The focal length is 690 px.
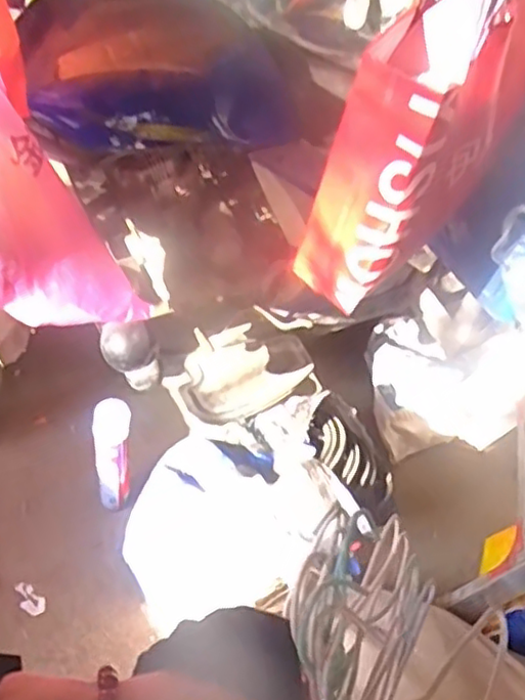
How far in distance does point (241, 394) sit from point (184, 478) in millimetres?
218

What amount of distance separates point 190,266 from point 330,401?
0.426 meters

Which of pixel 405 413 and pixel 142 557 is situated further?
pixel 405 413

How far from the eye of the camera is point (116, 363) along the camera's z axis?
99.6 centimetres

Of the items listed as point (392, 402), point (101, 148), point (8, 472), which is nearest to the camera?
point (101, 148)

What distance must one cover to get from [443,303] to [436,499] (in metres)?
0.522

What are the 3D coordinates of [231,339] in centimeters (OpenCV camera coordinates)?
(-7.2, -2.4, 157.9)

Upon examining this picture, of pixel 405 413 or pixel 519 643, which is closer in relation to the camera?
pixel 519 643

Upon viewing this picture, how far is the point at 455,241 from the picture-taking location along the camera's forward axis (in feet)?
4.088

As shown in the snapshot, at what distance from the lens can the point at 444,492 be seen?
1.685 meters

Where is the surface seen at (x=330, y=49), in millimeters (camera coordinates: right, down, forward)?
(123, -556, 1293)

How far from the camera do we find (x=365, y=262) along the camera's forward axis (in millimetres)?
898

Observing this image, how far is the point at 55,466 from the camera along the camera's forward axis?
156.3 centimetres

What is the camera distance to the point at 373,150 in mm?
790

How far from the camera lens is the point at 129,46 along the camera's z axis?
1.005 metres

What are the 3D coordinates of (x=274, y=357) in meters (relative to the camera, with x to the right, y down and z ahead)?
(0.026, 0.018, 1.558)

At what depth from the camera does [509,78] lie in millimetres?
1074

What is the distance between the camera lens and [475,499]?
1690mm

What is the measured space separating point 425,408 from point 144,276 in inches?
30.68

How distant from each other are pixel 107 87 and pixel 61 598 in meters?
1.025

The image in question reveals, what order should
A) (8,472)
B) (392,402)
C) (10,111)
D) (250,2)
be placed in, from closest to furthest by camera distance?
(10,111)
(250,2)
(8,472)
(392,402)

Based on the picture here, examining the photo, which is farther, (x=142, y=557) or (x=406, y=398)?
(x=406, y=398)

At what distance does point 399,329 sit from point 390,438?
376mm
